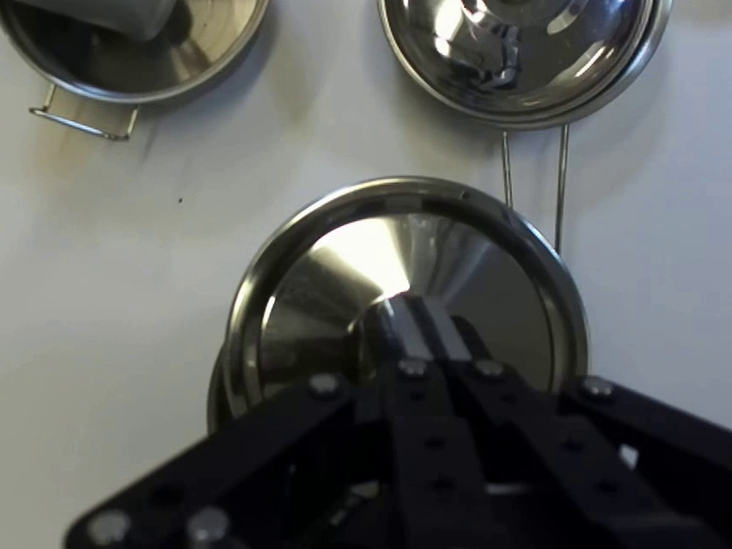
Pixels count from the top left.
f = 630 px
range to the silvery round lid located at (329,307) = 7 inches
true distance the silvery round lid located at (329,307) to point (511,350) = 2 inches
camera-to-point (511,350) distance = 7 inches
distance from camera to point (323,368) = 7 inches
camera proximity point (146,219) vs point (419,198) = point (419,198)
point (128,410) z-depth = 9 inches
